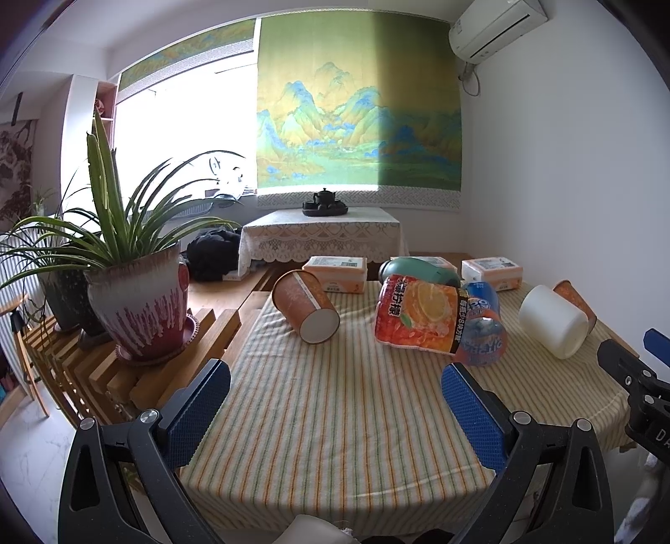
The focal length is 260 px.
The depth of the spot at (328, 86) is 1366 mm.
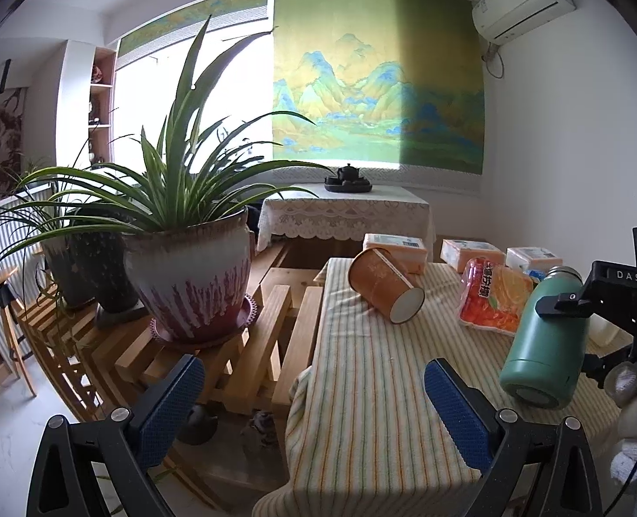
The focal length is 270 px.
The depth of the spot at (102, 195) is 209 mm.
